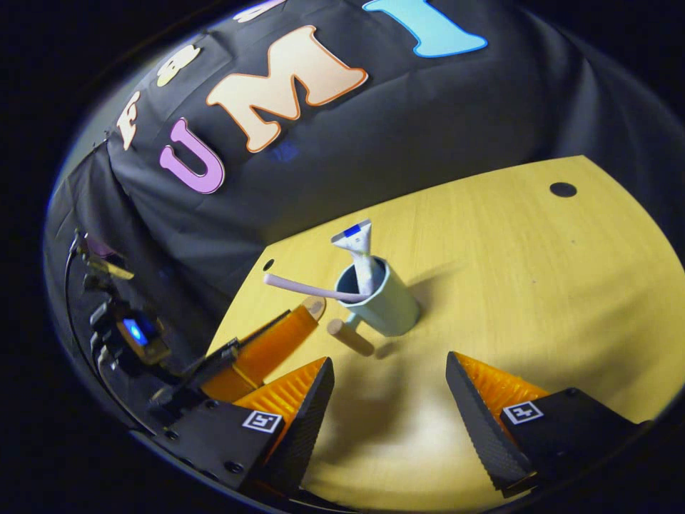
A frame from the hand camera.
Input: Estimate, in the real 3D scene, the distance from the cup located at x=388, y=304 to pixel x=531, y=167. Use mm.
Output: 474 mm
